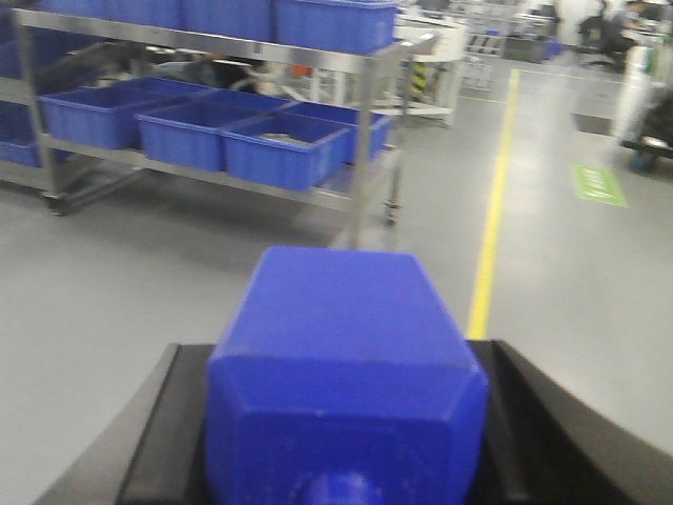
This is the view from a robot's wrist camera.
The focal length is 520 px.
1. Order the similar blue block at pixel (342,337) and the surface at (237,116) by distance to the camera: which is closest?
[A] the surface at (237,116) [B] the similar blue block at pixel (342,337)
[B]
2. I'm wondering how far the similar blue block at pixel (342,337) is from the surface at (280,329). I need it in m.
0.010 m
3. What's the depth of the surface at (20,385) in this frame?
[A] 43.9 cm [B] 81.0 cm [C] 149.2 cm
[C]
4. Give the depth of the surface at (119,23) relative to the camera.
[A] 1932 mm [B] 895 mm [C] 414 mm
[A]
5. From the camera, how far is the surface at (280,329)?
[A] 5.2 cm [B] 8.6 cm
[B]
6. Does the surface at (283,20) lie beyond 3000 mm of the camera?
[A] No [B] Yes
[A]
